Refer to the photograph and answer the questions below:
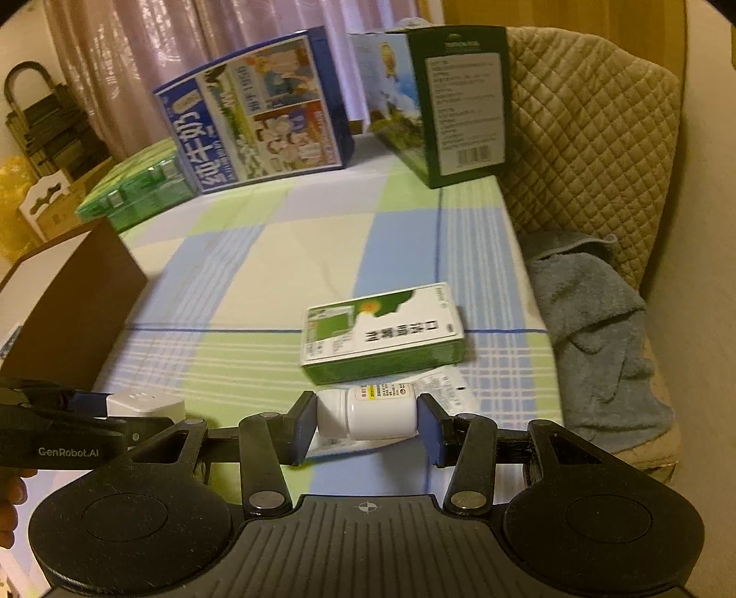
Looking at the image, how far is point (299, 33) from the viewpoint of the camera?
1.058 ft

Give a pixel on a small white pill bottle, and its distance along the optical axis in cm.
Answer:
(373, 412), 13.4 cm

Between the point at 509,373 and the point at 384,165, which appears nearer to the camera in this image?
the point at 509,373

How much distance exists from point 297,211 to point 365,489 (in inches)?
13.95

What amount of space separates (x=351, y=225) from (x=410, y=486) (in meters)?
0.288

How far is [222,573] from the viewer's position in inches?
1.46

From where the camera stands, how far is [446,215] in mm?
367

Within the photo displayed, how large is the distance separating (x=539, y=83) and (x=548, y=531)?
59.4cm

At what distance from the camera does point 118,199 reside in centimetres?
49.7

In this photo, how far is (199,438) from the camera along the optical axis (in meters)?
0.077

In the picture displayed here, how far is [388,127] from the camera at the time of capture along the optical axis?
0.462 m

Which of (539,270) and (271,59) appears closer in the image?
(271,59)

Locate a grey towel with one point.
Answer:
(594, 322)

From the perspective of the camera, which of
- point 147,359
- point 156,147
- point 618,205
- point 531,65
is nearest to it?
point 147,359

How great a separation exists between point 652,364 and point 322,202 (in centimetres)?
65.1

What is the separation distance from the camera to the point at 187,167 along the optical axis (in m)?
0.504

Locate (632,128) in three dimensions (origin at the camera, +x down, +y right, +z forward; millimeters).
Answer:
(-330, 458, 396)

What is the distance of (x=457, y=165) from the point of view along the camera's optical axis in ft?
1.267

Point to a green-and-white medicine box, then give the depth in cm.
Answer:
[382, 341], 23.7 cm

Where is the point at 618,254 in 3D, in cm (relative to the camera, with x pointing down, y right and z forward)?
(-13.2, 51.8, 56.8)

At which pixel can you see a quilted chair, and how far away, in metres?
(594, 138), 0.441 metres
